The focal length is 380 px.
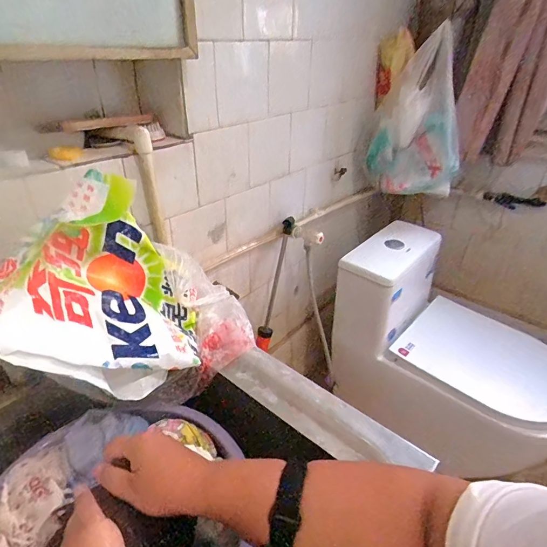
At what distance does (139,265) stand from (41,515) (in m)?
0.340

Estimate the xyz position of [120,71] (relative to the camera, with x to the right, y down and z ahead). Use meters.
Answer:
(-0.278, -0.367, 0.687)

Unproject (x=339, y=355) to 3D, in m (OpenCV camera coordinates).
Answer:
(0.202, 0.252, 1.166)

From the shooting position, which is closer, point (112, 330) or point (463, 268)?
point (112, 330)

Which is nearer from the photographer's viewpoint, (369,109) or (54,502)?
(54,502)

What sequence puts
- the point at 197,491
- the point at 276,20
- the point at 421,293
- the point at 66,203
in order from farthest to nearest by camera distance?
the point at 421,293 > the point at 276,20 > the point at 66,203 > the point at 197,491

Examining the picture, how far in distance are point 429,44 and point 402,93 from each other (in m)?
0.114

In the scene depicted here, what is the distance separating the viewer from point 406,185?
1092 millimetres

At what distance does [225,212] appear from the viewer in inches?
33.64

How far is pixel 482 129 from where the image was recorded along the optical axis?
0.998 m

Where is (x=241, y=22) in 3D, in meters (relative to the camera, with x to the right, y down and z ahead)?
(-0.057, -0.446, 0.671)

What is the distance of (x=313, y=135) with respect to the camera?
3.178 feet

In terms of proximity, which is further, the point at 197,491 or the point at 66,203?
the point at 66,203

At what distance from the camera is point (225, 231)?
2.867 ft

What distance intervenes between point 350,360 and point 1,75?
1.031 m

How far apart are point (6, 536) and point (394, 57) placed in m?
1.133

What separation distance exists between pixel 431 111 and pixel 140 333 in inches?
33.26

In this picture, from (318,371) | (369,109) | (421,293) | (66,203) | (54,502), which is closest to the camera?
(54,502)

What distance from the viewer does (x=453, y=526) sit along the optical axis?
11.79 inches

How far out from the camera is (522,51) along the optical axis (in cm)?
79.4

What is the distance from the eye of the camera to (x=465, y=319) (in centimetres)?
129.0

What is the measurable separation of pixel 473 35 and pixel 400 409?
0.991 metres

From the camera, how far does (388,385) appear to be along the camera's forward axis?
3.683 ft
